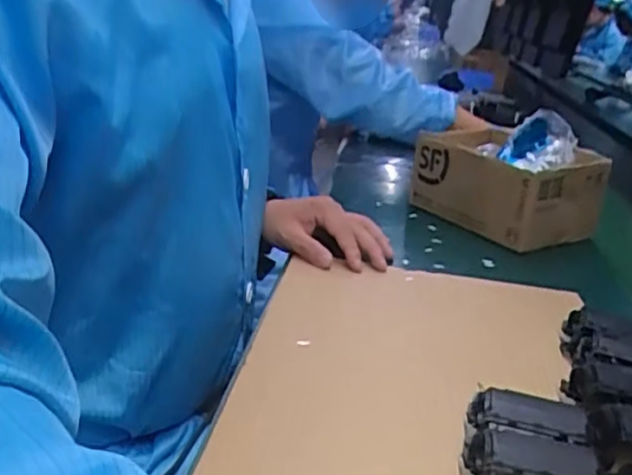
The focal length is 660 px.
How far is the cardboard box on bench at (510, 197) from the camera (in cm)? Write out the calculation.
Edge pixels: (413, 167), (600, 211)
True size: about 26.4 cm
Apparent size = sqrt((600 - 413)^2 + (211 - 167)^2) = 192 px
Depth = focal length * true size / apparent size = 660 * 26.4 / 192 = 90.8 cm
